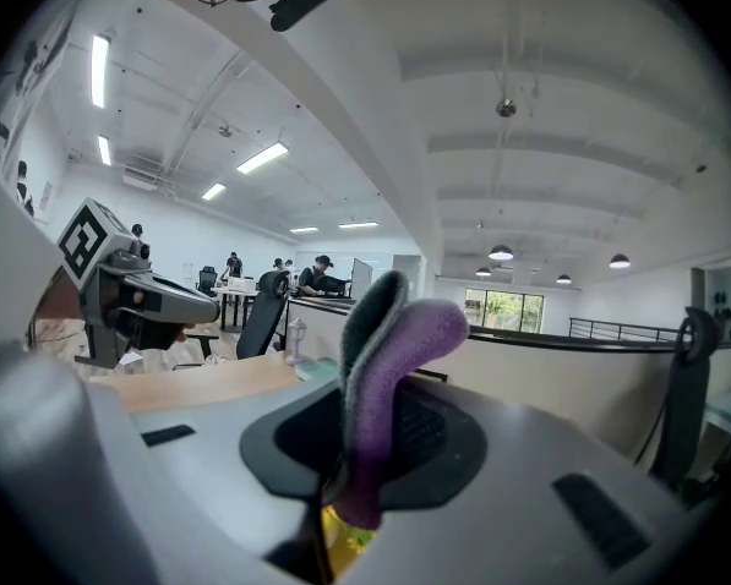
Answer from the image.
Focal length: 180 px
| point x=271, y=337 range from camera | 34.5 inches |
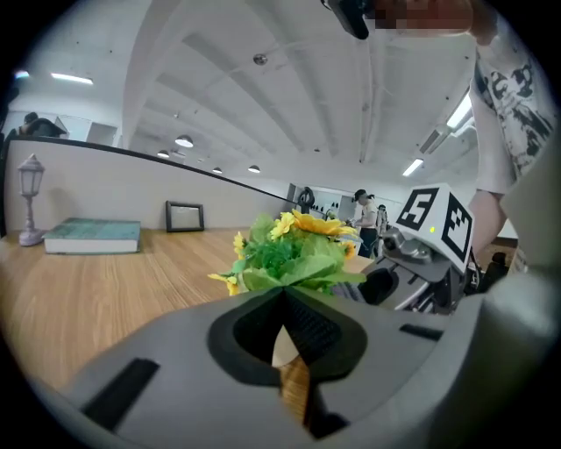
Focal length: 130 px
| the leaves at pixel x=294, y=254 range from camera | 5.3 inches |
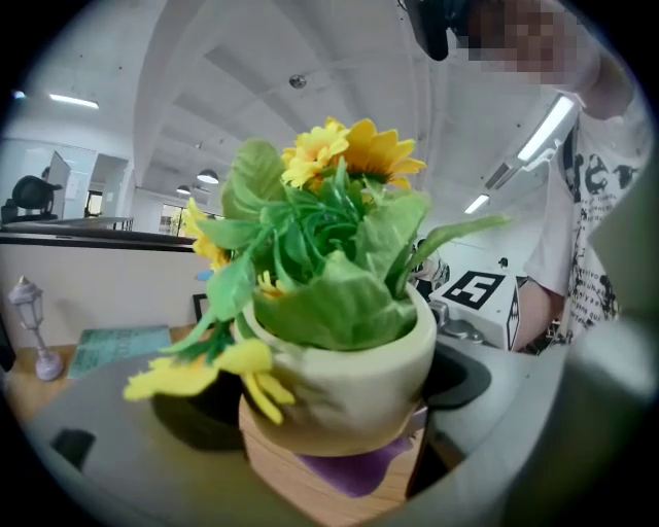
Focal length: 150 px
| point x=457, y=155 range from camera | 86.2 inches |
